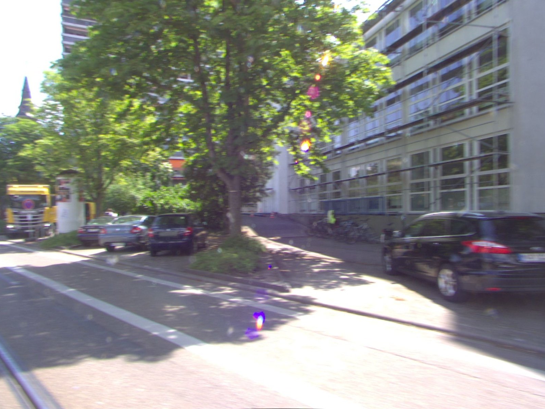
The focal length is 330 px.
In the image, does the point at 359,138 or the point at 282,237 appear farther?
the point at 359,138

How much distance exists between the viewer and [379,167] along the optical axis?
18.6 meters

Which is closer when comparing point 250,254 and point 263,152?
point 250,254

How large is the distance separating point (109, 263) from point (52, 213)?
17872mm

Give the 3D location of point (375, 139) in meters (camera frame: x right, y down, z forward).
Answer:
(5.80, -3.50, 18.80)

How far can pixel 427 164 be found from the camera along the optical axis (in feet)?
46.8

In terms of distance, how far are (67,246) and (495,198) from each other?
1764 centimetres

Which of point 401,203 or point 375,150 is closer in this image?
point 401,203

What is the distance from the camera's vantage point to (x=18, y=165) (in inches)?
1195

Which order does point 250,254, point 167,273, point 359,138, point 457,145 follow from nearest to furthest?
1. point 167,273
2. point 250,254
3. point 457,145
4. point 359,138

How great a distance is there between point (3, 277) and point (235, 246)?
246 inches

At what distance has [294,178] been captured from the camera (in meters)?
28.5

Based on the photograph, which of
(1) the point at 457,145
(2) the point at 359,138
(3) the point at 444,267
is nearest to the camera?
(3) the point at 444,267

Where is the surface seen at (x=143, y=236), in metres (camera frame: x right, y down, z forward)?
(-5.20, 1.25, 13.60)

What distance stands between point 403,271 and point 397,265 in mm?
437

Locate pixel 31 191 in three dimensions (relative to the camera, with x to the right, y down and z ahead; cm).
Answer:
(-1723, -89, 2432)

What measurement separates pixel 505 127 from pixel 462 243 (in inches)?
361

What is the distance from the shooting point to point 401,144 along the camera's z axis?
55.5 ft

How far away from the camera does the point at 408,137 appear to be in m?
16.5

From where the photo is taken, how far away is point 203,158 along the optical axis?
60.3 ft

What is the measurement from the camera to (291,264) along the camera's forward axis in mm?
9804

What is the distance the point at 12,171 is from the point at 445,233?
1401 inches

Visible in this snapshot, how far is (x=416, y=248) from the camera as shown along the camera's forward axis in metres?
6.76
